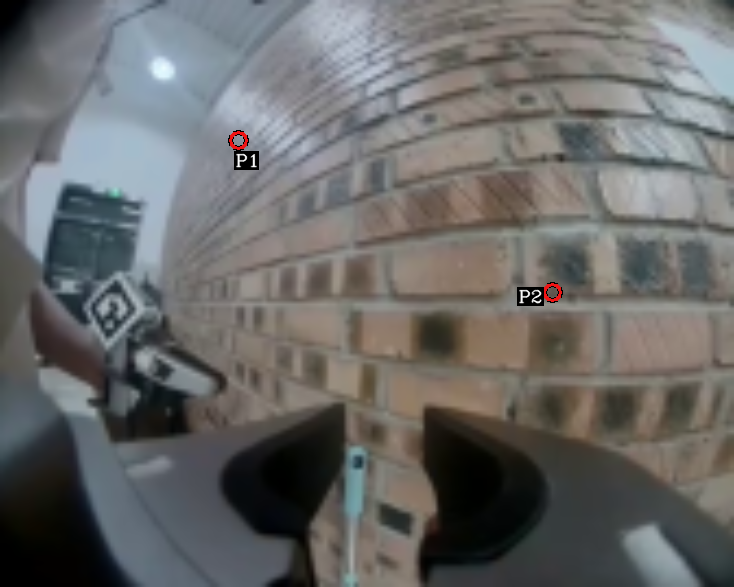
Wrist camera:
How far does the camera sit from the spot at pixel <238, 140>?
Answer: Approximately 25.8 inches.
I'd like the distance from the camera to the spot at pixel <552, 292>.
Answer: Approximately 5.0 inches.
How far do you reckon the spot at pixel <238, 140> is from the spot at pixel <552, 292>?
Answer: Approximately 40.7 inches.
